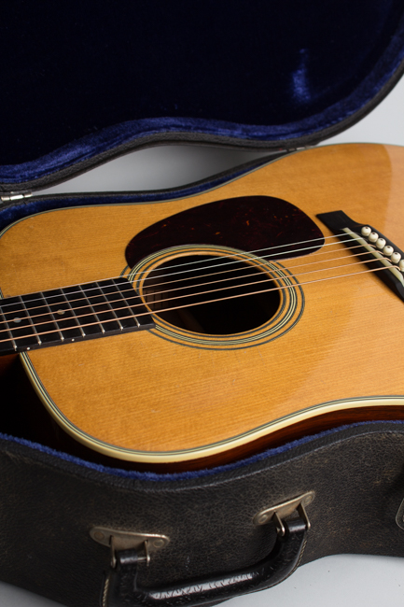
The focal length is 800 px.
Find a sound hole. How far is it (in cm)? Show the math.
Location: (212, 294)
Edges: (143, 288), (280, 301)
Apparent size = √((280 − 143)² + (301 − 288)²) = 138 px
True size ≈ 11.1 cm
Depth = focal length × true size / apparent size = 800 × 11.1 / 138 = 64.3 cm
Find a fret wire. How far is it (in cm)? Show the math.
Location: (52, 317)
Edges: (41, 291), (63, 341)
Apparent size = √((63 − 41)² + (341 − 291)²) = 55 px
True size ≈ 3.7 cm
Depth = focal length × true size / apparent size = 800 × 3.7 / 55 = 53.8 cm
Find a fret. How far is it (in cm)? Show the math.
Location: (41, 318)
Edges: (30, 293), (52, 343)
Apparent size = √((52 − 30)² + (343 − 293)²) = 55 px
True size ≈ 3.6 cm
Depth = focal length × true size / apparent size = 800 × 3.6 / 55 = 52.4 cm
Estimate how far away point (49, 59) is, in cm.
61.8
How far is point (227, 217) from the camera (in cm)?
66.8
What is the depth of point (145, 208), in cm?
67.3
